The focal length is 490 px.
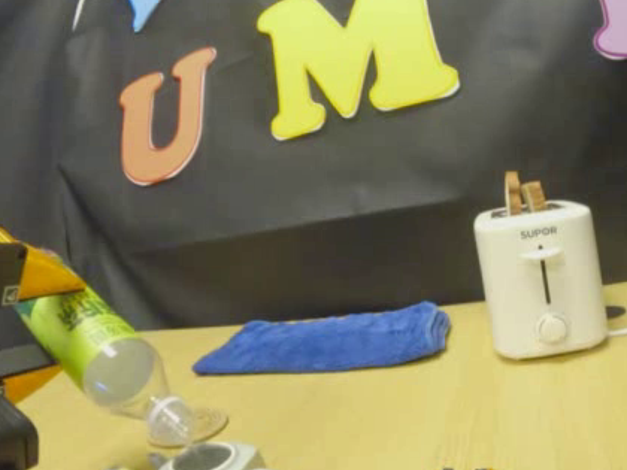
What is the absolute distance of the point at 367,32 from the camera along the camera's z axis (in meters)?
0.768

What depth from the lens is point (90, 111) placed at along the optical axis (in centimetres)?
122.7

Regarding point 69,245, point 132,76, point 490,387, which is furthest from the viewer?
point 69,245

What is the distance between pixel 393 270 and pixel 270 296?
0.264m

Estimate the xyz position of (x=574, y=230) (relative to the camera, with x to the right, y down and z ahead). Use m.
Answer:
(0.250, -0.008, 0.410)

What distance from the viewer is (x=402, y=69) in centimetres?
73.3

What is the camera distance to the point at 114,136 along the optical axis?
118.0 centimetres

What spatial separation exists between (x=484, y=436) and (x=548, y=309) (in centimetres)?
17.8

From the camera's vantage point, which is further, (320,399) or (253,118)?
(253,118)

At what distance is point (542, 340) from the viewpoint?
42.5 centimetres

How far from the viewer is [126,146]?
1150mm

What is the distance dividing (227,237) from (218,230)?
0.031 metres

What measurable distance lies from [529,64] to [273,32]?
52.0 cm

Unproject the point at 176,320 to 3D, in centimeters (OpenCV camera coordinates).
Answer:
(-33.4, 21.4, 108.3)

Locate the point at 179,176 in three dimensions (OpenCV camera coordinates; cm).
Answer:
(-30.5, -14.5, 103.1)

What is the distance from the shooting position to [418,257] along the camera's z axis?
29.41 inches

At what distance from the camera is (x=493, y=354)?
491 mm

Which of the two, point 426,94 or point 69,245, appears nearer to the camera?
point 426,94

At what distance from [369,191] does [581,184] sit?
33.9cm

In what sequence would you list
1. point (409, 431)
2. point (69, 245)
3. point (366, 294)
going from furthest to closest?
1. point (69, 245)
2. point (366, 294)
3. point (409, 431)

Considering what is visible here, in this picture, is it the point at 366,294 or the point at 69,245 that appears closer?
the point at 366,294

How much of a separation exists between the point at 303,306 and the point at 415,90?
0.474m

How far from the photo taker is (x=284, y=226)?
0.869 meters
